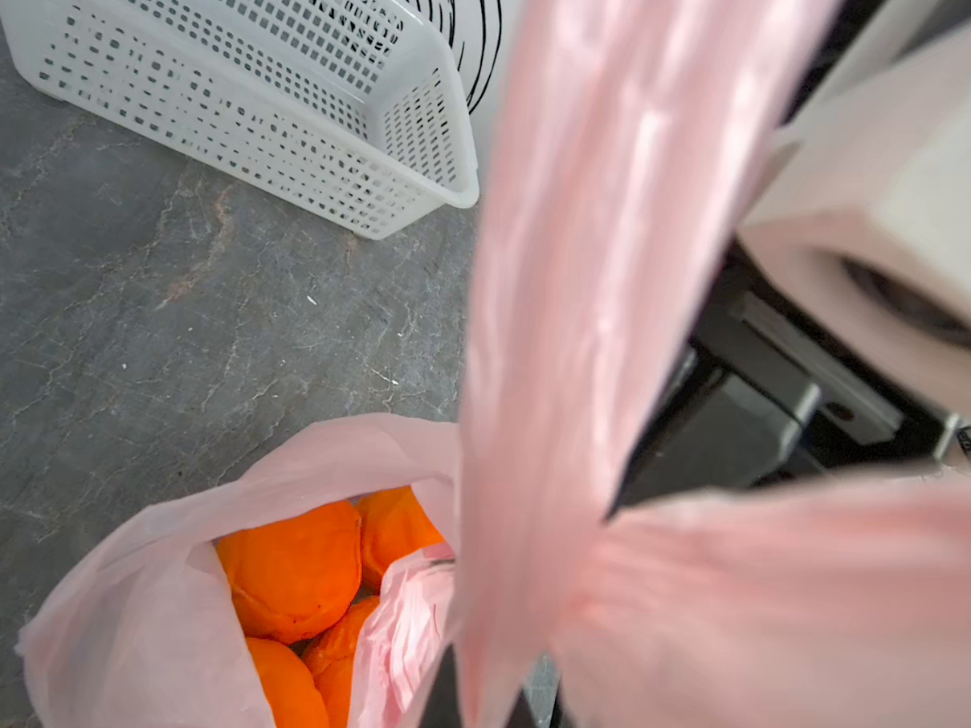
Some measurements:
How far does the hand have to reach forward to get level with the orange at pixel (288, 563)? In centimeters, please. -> about 12.7 cm
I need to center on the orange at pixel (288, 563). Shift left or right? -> left
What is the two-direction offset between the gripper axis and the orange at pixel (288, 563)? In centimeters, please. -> left by 8.9 cm, then down by 11.3 cm
